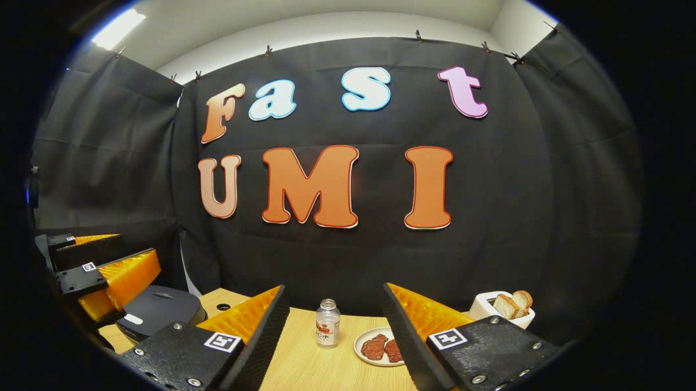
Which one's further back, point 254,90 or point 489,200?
Farther: point 254,90
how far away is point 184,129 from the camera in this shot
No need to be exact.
Looks like 775 millimetres.
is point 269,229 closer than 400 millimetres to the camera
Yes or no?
No.
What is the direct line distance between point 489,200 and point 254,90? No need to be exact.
They're about 1071 millimetres apart.
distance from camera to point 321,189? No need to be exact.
About 701 millimetres from the camera.
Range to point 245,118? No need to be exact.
Looks like 763 millimetres.
